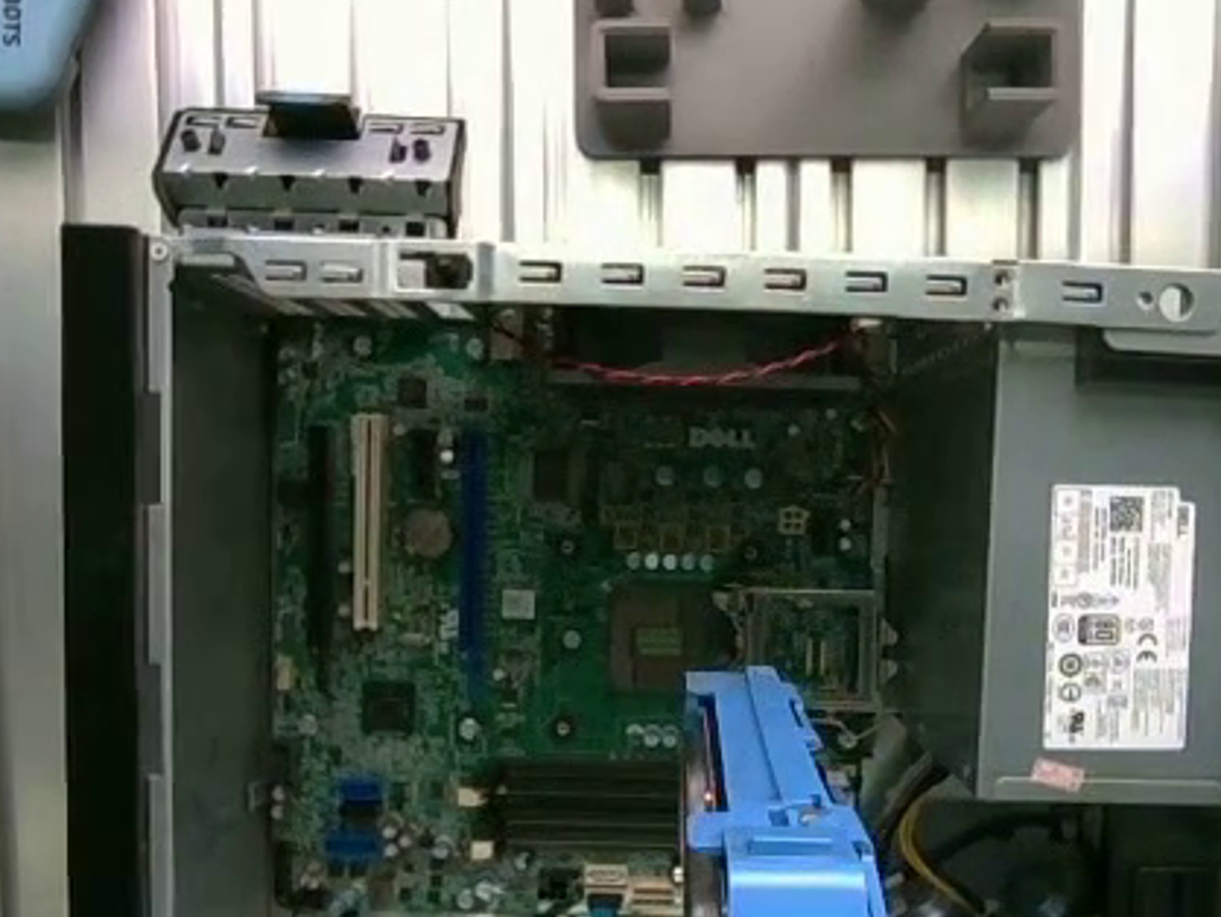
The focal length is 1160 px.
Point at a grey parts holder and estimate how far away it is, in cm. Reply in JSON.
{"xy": [798, 1], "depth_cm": 47.0}
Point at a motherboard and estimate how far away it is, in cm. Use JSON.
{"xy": [518, 535], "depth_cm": 47.0}
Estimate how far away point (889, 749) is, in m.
0.489
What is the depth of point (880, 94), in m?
0.474
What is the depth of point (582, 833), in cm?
47.6
